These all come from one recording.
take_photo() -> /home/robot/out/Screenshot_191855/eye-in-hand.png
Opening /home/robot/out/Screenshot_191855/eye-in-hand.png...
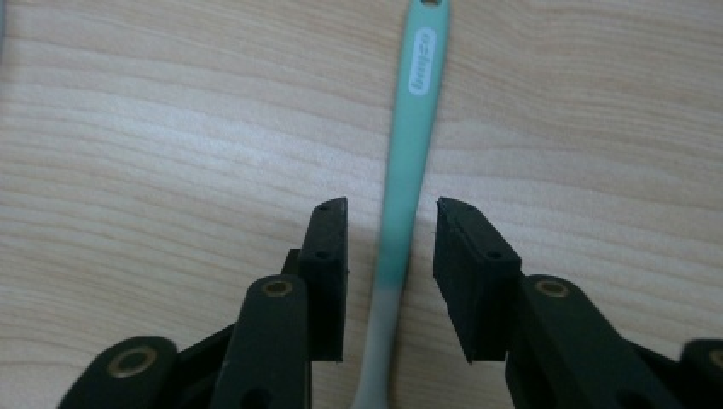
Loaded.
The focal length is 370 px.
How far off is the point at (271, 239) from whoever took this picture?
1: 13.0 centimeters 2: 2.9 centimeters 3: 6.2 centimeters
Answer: 1: 13.0 centimeters
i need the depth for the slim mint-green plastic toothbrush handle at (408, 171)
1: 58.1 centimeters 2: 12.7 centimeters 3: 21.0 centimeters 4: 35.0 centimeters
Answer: 2: 12.7 centimeters
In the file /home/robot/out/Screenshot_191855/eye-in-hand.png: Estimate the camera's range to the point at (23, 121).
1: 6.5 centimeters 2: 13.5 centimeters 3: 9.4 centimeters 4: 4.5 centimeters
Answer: 2: 13.5 centimeters
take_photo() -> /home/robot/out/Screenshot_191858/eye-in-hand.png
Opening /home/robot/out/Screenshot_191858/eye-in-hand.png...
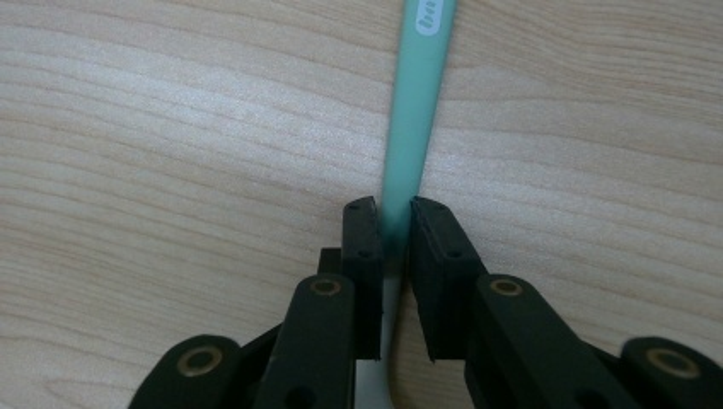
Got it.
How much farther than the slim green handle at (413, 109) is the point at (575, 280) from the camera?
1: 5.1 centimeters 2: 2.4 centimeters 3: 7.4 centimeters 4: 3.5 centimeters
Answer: 2: 2.4 centimeters
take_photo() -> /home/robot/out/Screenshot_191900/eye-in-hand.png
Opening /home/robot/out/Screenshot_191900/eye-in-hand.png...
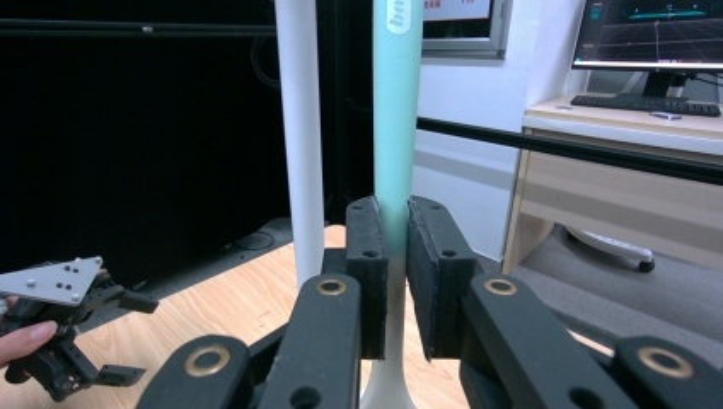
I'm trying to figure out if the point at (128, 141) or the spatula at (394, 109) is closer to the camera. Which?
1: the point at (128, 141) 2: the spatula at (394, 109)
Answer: 2: the spatula at (394, 109)
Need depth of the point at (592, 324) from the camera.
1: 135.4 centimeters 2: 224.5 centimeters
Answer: 1: 135.4 centimeters
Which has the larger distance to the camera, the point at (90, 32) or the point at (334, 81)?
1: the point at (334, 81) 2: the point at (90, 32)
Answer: 1: the point at (334, 81)
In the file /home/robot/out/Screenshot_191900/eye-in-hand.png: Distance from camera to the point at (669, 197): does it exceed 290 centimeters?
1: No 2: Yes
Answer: 1: No
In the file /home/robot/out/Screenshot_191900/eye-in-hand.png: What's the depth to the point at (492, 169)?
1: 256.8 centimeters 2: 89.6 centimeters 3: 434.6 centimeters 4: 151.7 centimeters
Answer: 4: 151.7 centimeters
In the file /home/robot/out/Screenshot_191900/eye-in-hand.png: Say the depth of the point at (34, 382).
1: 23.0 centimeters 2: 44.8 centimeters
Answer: 2: 44.8 centimeters
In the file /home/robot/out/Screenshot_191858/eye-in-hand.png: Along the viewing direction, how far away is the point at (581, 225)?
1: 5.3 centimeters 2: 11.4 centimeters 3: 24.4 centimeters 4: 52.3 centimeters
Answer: 2: 11.4 centimeters
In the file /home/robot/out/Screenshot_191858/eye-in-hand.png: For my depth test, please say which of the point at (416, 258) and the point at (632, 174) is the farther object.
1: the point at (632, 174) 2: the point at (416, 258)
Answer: 1: the point at (632, 174)
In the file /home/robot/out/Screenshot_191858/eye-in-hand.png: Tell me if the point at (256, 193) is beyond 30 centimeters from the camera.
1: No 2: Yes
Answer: 1: No
